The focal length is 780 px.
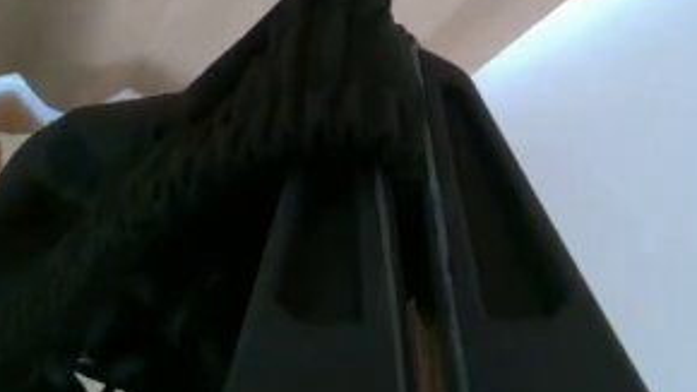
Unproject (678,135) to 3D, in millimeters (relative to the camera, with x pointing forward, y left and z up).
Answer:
(922, -390, 72)

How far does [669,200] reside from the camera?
927 millimetres

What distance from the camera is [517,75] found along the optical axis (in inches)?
46.46

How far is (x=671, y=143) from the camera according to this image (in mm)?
928

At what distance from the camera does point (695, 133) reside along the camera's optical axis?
35.50 inches

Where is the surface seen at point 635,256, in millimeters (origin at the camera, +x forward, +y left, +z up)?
(965, -348, -71)

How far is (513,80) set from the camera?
1192 mm

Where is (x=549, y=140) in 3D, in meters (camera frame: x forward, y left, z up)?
(1.112, -0.285, 0.081)

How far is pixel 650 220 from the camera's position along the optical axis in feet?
3.117

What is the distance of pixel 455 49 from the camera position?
4.016 feet

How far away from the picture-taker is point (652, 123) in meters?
0.954

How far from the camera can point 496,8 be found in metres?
1.129
